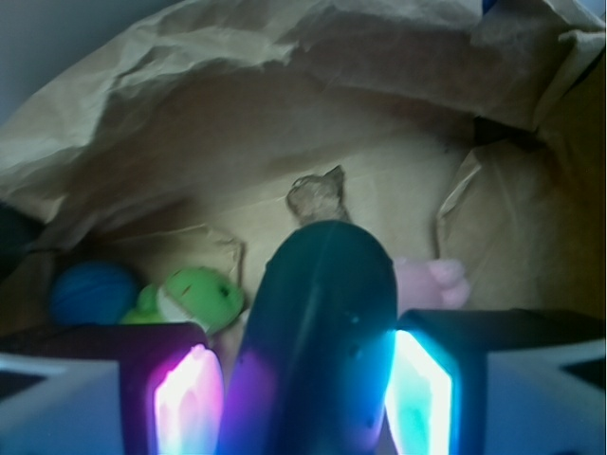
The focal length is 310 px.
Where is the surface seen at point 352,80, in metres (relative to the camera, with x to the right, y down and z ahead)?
(0.026, -0.063, 0.127)

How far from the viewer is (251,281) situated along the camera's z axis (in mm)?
169

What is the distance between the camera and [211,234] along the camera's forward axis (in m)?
0.159

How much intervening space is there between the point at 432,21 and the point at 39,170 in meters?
0.122

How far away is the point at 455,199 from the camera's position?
0.467 feet

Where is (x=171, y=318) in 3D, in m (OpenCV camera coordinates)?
(-0.052, 0.039, 0.137)

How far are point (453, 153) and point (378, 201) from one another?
0.050 meters

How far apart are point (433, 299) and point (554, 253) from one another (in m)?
0.081

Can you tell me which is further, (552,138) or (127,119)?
(552,138)

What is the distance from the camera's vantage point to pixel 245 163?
0.169m

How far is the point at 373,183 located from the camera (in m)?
0.171

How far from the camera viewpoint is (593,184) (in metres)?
0.124

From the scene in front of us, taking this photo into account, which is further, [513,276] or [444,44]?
[513,276]

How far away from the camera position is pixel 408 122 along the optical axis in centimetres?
16.8

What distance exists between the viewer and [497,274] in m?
0.160

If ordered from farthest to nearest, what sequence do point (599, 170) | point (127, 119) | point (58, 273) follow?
point (58, 273)
point (599, 170)
point (127, 119)

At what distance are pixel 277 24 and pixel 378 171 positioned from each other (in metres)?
0.099

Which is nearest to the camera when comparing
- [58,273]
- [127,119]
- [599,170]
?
[127,119]

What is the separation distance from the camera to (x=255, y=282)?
0.169 meters

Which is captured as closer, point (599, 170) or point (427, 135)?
point (599, 170)

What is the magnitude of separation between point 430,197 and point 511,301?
70mm

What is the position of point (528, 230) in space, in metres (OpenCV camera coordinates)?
(0.127, -0.001, 0.158)

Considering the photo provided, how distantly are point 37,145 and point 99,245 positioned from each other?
0.099 meters
